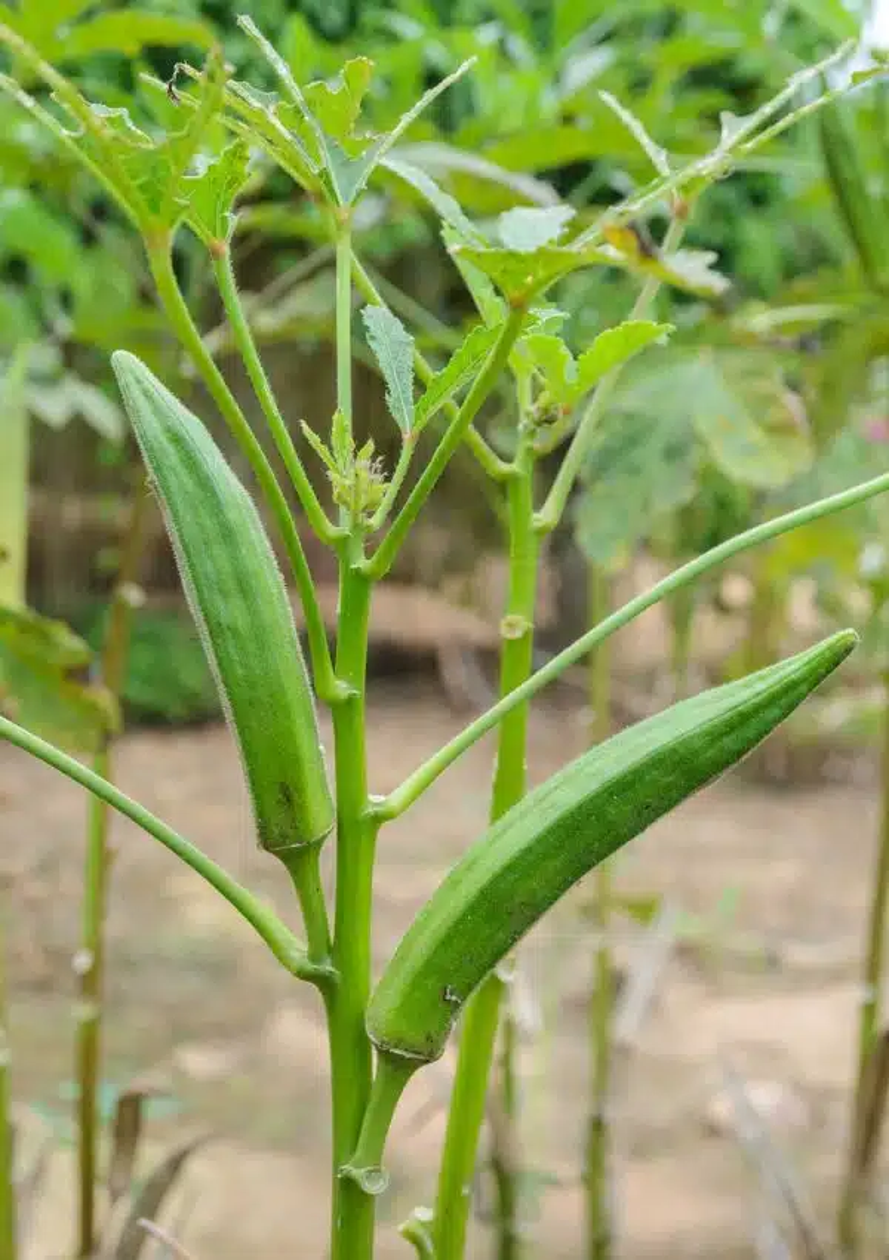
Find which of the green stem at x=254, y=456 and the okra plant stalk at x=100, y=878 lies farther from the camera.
The okra plant stalk.
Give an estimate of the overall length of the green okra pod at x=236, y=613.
About 13.6 centimetres.
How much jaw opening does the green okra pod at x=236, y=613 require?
About 2.3 centimetres.
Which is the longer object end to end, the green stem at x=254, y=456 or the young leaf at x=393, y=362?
The green stem.
